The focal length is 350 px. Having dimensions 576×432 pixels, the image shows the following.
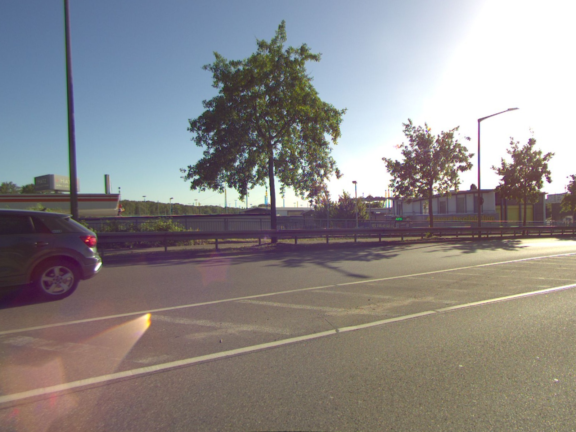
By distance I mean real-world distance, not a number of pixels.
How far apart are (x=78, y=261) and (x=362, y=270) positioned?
668 centimetres

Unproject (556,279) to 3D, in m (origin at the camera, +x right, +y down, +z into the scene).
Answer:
(6.76, 1.54, 8.85)

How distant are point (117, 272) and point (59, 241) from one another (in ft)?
3.73

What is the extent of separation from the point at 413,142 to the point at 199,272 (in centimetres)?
1880

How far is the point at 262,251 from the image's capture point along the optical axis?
13871 mm

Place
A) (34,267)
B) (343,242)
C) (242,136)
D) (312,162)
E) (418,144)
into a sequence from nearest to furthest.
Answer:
1. (34,267)
2. (242,136)
3. (343,242)
4. (312,162)
5. (418,144)

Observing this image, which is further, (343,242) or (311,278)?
(343,242)

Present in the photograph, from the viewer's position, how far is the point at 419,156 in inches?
897

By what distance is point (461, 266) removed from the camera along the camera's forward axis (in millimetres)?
10860

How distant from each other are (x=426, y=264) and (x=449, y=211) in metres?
40.2

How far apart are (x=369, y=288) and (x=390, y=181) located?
1756cm

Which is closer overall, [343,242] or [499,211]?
[343,242]

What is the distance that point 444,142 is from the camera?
22.4 m

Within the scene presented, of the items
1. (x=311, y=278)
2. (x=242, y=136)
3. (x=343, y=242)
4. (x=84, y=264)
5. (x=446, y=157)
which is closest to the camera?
(x=84, y=264)

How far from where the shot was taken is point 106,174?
20753 millimetres

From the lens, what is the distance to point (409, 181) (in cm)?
2307

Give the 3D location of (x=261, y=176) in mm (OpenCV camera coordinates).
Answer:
(-1403, -2044, 19118)

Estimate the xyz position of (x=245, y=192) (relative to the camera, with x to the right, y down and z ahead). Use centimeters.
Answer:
(-217, -113, 1806)

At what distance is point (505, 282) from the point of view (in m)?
8.48

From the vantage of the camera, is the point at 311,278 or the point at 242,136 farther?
the point at 242,136

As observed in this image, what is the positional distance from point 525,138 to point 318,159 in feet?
69.8

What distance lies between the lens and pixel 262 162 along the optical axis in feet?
53.9

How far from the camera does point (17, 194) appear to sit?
1867 cm
